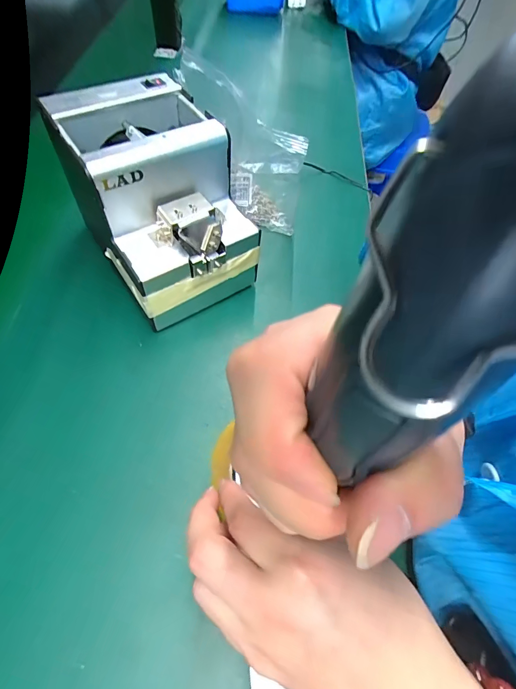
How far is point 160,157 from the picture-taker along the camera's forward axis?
29.4cm

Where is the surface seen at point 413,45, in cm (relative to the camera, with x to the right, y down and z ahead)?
(40.1, -77.0, 92.6)

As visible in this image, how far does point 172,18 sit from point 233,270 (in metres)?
0.659

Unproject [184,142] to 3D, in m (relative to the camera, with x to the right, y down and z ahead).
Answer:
(-0.062, -0.170, 0.303)

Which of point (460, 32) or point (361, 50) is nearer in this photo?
point (361, 50)

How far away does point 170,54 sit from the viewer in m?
0.736

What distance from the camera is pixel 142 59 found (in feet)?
2.435

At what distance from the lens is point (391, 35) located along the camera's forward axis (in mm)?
862

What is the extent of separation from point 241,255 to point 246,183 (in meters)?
0.140

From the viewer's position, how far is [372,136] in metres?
1.072

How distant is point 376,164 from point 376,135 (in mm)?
116

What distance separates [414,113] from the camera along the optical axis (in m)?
1.088

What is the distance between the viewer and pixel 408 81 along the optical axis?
40.30 inches

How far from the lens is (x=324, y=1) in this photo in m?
0.988

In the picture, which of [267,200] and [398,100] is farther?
[398,100]

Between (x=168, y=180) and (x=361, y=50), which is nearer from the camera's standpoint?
(x=168, y=180)

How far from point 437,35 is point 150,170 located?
38.55 inches

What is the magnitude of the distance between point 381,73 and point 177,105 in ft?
2.974

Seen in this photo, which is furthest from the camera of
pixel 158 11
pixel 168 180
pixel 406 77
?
pixel 406 77

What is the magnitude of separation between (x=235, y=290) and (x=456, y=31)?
4.001ft

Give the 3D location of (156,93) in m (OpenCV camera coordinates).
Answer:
(-0.096, -0.237, 0.339)

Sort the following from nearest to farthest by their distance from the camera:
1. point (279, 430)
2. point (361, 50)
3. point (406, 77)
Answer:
point (279, 430), point (361, 50), point (406, 77)

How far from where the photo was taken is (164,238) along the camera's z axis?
0.326m
